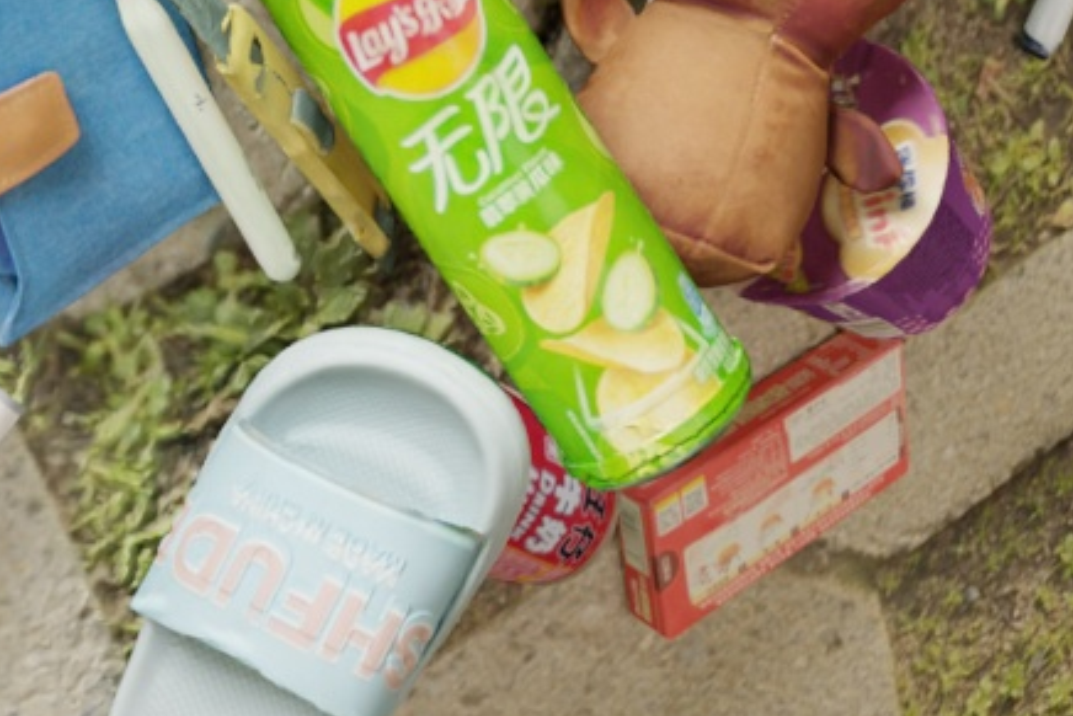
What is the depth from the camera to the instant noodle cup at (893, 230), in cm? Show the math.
Edge pixels: (911, 62), (804, 314)
Actual size parallel to the image plane: about 10.8 cm
Size in pixels = sqrt((911 - 804)^2 + (314 - 62)^2) = 274 px
Focal length: about 2260 px
Distance = focal length * actual size / size in pixels = 2260 * 10.8 / 274 = 89.1 cm
